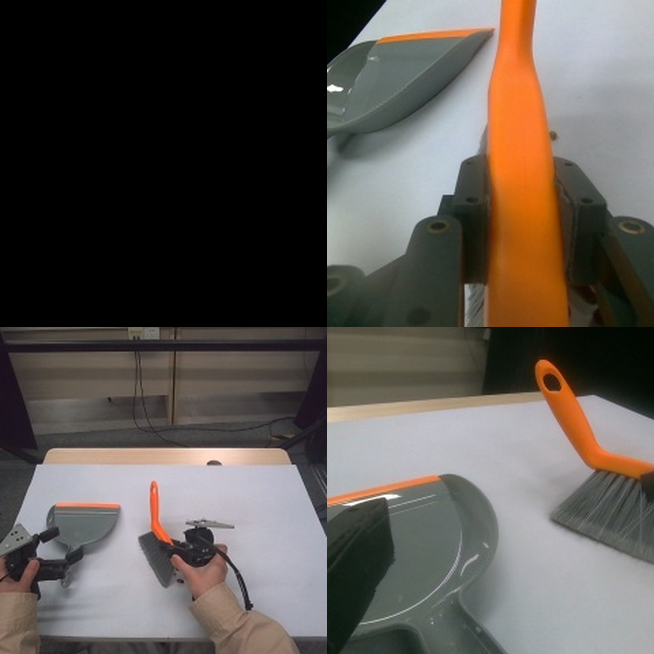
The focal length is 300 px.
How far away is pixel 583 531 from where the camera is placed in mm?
262

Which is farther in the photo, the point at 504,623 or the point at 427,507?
the point at 427,507

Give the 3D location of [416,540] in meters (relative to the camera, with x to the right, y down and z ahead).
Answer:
(-0.055, 0.037, 0.223)

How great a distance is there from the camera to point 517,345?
142.7 centimetres

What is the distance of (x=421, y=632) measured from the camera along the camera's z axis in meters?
0.163

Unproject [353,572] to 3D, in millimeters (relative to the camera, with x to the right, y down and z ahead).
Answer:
(-32, 20, 70)

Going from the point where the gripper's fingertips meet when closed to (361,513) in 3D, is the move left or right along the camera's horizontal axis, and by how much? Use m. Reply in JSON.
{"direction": "left", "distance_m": 0.047}

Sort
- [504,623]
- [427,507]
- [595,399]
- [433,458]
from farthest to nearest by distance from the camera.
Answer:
[595,399] > [433,458] > [427,507] > [504,623]

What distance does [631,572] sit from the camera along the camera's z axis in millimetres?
232

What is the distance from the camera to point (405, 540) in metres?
0.221

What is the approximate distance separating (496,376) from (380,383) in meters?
0.587

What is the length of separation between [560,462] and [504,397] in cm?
31.0

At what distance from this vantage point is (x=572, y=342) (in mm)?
1224

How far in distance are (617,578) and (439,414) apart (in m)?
0.328

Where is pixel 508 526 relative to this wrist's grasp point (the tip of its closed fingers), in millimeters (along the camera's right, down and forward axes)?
(4, 24, 143)

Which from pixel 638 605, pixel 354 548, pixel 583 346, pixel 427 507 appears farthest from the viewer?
pixel 583 346

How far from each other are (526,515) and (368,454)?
18.0 centimetres

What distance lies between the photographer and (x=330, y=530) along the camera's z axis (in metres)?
0.071

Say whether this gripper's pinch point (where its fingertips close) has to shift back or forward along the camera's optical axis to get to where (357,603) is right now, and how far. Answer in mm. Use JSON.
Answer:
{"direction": "back", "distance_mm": 41}

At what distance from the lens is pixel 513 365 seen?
148.0cm

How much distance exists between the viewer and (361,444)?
33.0cm

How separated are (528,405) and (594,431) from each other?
0.133m

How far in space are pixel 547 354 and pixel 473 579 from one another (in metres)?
1.370

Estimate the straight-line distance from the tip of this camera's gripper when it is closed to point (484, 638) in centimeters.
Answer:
6.6

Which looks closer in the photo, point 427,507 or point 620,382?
point 427,507

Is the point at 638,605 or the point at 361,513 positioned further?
the point at 638,605

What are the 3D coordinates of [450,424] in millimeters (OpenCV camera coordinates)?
(-56, -92, 414)
